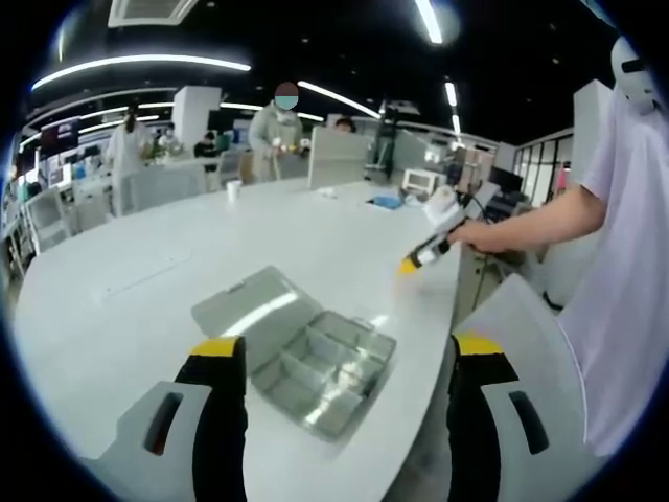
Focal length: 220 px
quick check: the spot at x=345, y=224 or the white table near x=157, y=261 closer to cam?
the white table near x=157, y=261

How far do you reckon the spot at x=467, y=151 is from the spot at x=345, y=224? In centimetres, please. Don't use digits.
five hundred twenty-two centimetres

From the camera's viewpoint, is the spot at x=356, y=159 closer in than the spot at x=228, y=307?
nope

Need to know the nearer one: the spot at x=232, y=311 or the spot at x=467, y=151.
the spot at x=232, y=311

